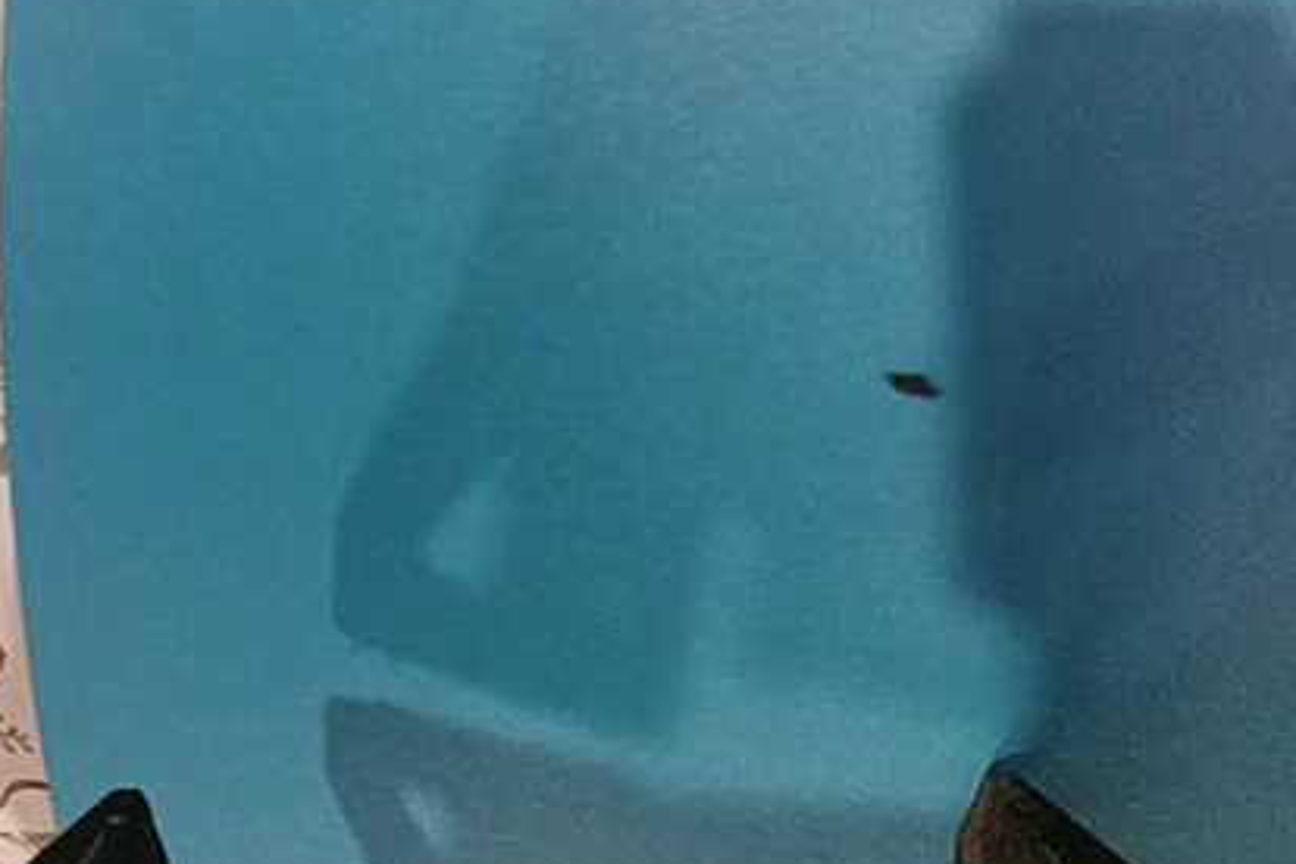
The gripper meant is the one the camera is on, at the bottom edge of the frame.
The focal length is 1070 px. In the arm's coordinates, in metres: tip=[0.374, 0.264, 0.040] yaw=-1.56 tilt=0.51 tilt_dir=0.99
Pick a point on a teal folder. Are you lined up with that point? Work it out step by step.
Teal folder: at (734, 120)
Going straight down, the gripper lands at: (620, 774)
Offset right in the image ≈ 0.011 m
Offset up in the image ≈ 0.068 m
Image right, in the arm's axes = (cos(yaw), sin(yaw)) = (cos(-1.56), sin(-1.56)) = (0.011, -1.000)
Image up, in the arm's axes = (-sin(yaw), cos(yaw)) = (1.000, 0.011)
Move = offset right × image right + offset up × image up = 0.011 × (0.011, -1.000) + 0.068 × (1.000, 0.011) = (0.068, -0.010) m
Goal = tip + move = (0.374, 0.264) + (0.068, -0.010) = (0.442, 0.254) m
Distance to move = √(0.068² + (-0.010)²) = 0.069 m
Lined up (within 0.02 m)? 0.069 ≥ 0.02, so no
